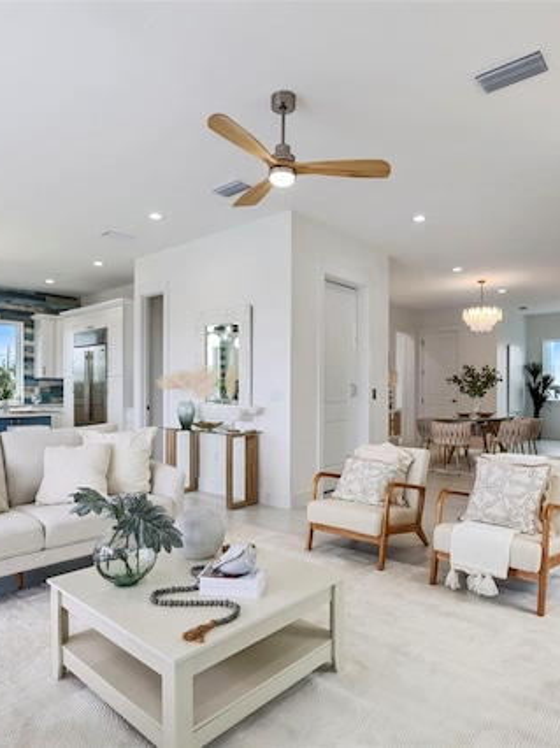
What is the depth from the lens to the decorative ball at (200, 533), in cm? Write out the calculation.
Edge pixels: (200, 504), (200, 561)
True size across the view ≈ 28.2 cm
Size in the image = 561 − 504 = 57 px
Focal length ≈ 510 px
Depth = focal length × true size ÷ size in the image = 510 × 28.2 ÷ 57 = 252.3 cm
